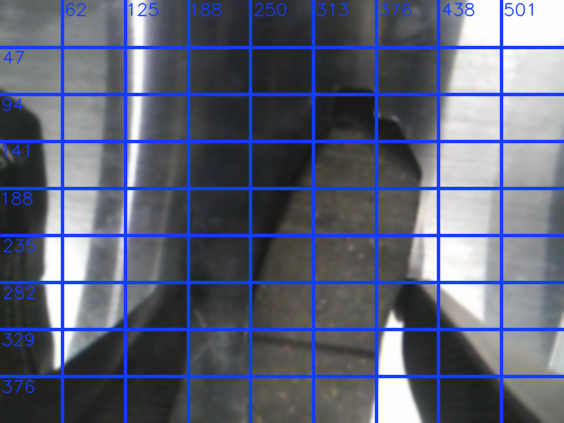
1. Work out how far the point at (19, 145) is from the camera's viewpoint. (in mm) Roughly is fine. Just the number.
132
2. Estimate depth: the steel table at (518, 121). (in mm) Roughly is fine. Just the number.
118
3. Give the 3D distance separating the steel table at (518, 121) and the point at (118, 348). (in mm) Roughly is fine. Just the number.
101
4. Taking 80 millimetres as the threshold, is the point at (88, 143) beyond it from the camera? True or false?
true
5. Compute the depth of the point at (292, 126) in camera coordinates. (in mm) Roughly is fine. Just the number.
127
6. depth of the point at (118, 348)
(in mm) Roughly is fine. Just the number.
86
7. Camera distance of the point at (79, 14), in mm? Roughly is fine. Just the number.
120
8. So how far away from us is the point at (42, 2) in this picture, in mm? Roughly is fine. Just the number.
119
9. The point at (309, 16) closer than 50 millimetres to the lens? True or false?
false
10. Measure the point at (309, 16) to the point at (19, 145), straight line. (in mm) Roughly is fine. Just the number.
82
